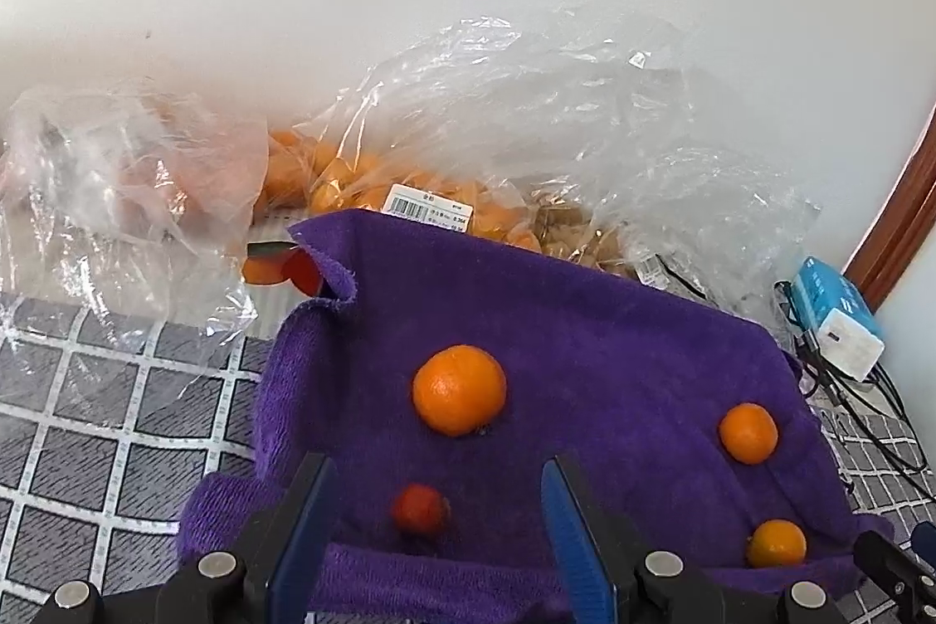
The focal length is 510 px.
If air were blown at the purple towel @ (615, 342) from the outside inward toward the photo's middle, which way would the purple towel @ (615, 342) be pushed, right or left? Left
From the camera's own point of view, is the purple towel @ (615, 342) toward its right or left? Right
